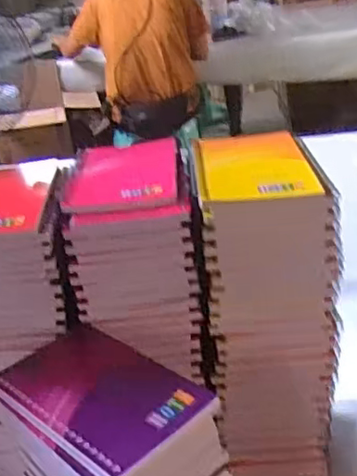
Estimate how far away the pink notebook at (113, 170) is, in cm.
47.1
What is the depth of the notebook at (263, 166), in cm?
45.5
